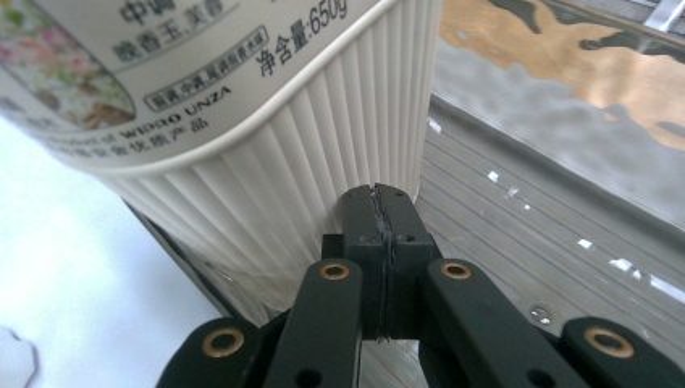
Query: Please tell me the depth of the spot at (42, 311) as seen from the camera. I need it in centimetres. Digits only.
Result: 16.9
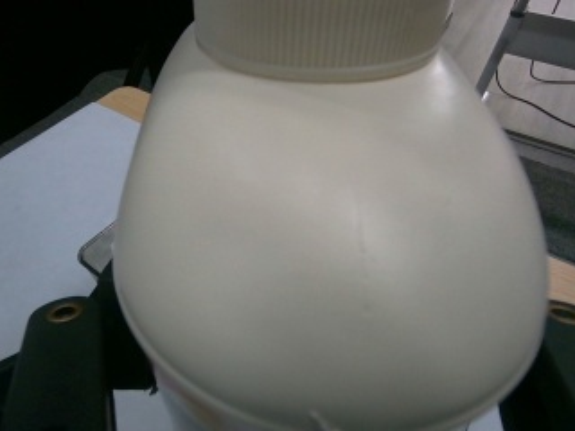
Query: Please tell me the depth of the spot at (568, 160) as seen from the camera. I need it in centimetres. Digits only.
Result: 145.4
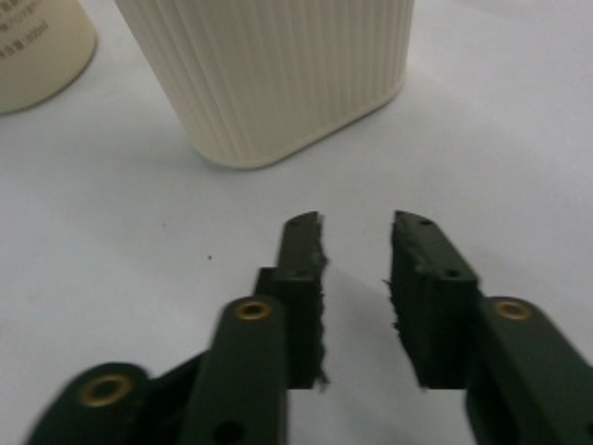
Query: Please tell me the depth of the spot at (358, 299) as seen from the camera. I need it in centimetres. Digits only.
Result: 13.0
